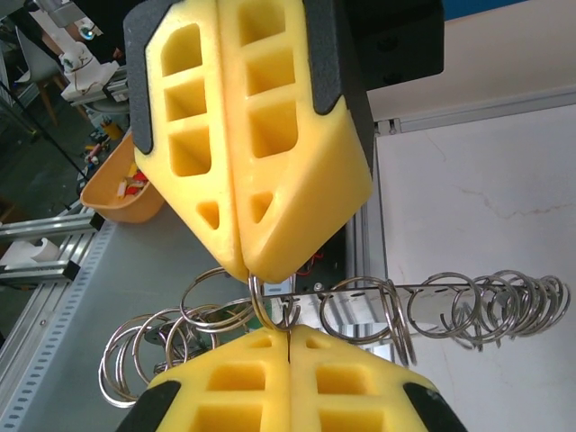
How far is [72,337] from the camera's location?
0.556 m

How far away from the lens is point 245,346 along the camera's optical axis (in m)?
0.078

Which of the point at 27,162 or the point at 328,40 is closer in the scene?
the point at 328,40

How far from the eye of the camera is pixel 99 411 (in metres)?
0.464

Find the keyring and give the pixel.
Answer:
(468,301)

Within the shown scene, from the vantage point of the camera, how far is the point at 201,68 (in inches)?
3.01

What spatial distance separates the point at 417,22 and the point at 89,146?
311.2cm

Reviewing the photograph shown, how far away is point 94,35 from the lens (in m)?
1.038

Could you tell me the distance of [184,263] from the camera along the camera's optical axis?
0.582m

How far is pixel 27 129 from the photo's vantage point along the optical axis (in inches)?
123.83

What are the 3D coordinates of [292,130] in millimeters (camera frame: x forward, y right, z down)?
(74, 1, -18)

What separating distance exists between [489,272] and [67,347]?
0.616 metres

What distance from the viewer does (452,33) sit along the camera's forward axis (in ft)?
1.900

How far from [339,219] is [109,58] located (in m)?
1.335

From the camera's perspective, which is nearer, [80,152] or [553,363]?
[553,363]

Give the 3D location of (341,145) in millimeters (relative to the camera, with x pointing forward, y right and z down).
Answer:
(69, 11, -14)

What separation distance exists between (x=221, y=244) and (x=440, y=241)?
45.4 centimetres

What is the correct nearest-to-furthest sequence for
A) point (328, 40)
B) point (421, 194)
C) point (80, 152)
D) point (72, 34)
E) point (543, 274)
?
point (328, 40)
point (543, 274)
point (421, 194)
point (72, 34)
point (80, 152)
